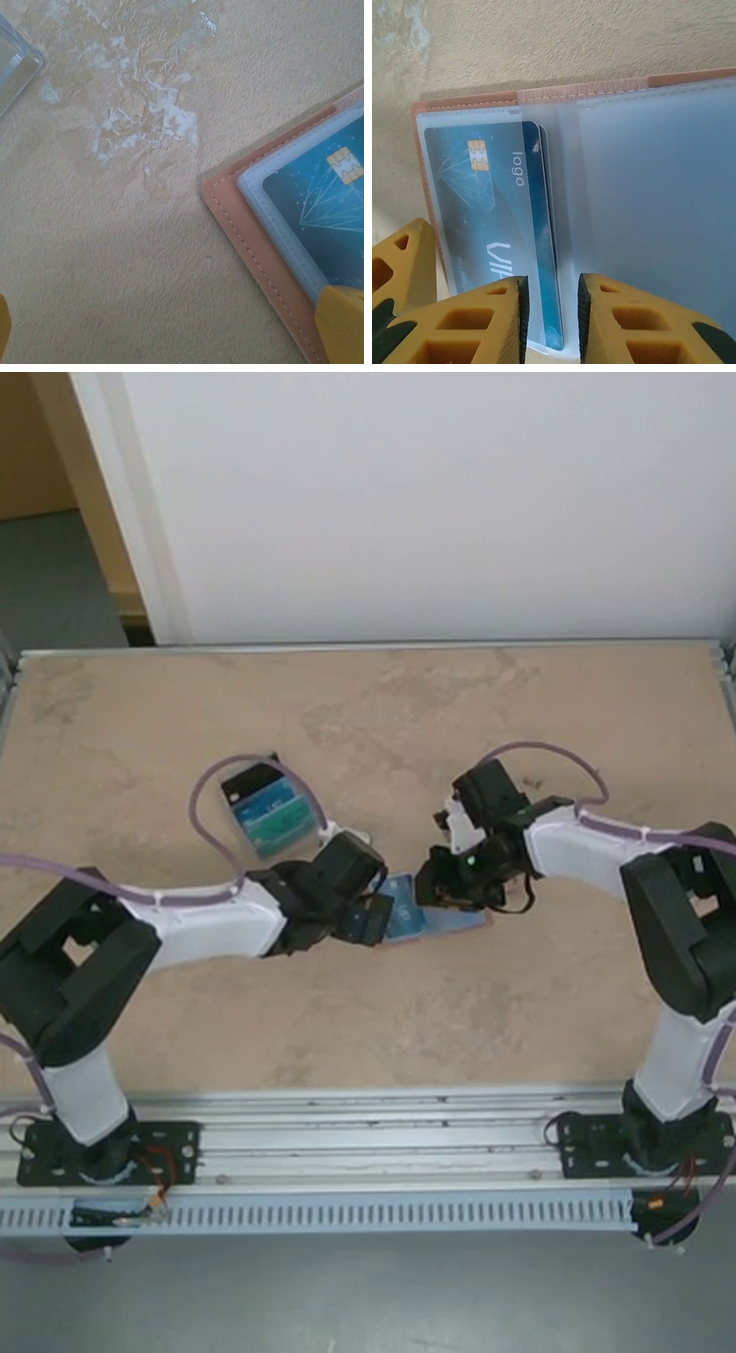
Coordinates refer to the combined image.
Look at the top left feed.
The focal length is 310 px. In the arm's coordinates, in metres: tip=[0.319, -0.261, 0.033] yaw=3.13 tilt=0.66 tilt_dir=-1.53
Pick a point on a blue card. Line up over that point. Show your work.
Blue card: at (351, 192)
Going straight down, the gripper lands at: (160, 296)
Gap right in the picture ≈ 0.063 m
Gap up in the picture ≈ 0.035 m
Picture right, in the arm's axes = (cos(yaw), sin(yaw)) = (cos(3.13), sin(3.13)) = (-1.000, 0.012)
Picture up, in the arm's axes = (-sin(yaw), cos(yaw)) = (-0.012, -1.000)
Move = gap right · picture right + gap up · picture up = 0.063 · (-1.000, 0.012) + 0.035 · (-0.012, -1.000) = (-0.063, -0.034) m
New position = tip + move = (0.319, -0.261) + (-0.063, -0.034) = (0.256, -0.295) m
Length of the move = √((-0.063)² + (-0.034)²) = 0.072 m
Lined up to begin with (within 0.02 m)? 0.072 ≥ 0.02, so no
